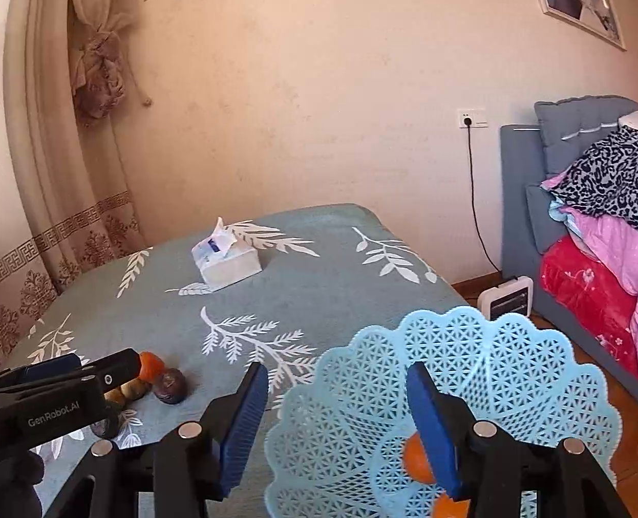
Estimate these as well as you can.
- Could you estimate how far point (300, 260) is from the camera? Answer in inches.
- 19.9 inches
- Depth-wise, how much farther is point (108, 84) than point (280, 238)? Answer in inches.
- 8.3 inches
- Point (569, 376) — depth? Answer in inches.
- 5.9 inches
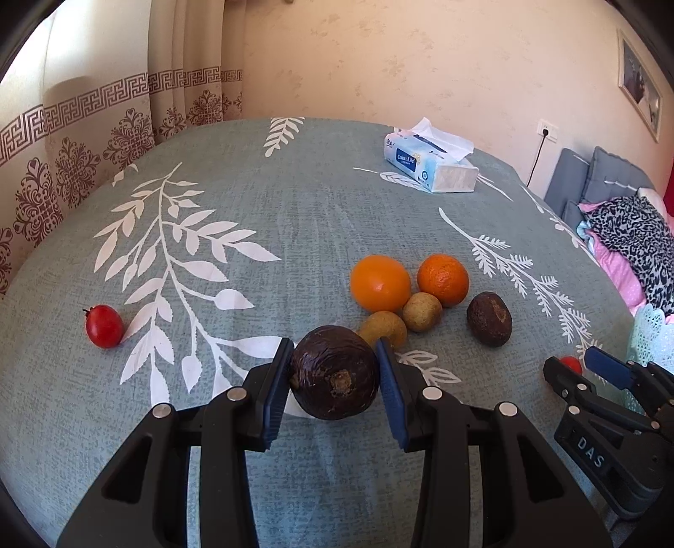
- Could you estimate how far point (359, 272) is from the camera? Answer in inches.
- 6.2 inches
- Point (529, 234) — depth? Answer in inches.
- 10.9 inches
